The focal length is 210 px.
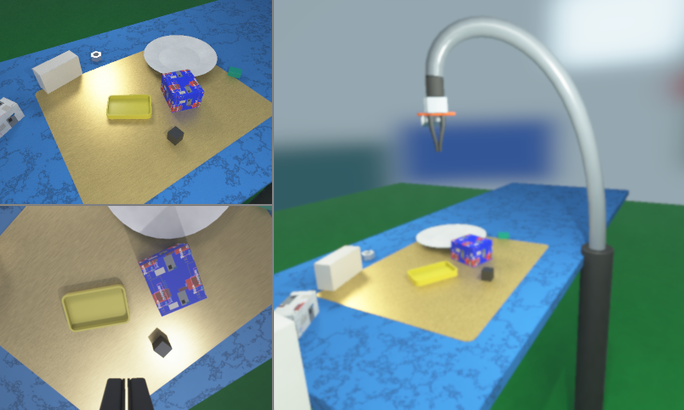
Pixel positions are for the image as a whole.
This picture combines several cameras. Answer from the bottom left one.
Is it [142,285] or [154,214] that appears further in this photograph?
[142,285]

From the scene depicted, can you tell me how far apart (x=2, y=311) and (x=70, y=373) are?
17.8cm

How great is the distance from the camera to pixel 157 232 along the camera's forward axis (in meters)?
0.34

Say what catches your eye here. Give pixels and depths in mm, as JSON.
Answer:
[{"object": "cube", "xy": [162, 346], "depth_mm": 396}, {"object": "tray", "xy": [96, 308], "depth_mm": 390}, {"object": "box", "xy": [173, 278], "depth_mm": 324}]

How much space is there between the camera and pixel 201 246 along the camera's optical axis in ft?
1.21

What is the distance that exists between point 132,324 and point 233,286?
0.654 feet

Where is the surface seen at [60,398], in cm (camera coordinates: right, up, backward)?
(-16.4, -19.6, -45.4)

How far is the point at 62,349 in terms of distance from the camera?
1.365 feet

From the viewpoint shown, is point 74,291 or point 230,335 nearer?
point 74,291

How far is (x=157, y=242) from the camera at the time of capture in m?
0.36

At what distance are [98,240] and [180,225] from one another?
0.14m

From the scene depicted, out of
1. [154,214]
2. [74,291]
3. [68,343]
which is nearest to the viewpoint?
[154,214]

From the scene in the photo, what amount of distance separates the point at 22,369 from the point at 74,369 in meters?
0.11

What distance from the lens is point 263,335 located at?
0.43 metres

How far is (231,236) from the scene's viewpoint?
14.37 inches

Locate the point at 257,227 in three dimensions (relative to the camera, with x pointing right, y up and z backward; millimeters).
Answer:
(206, 136, -363)

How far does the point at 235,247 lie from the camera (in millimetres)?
371

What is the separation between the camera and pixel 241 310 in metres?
0.41
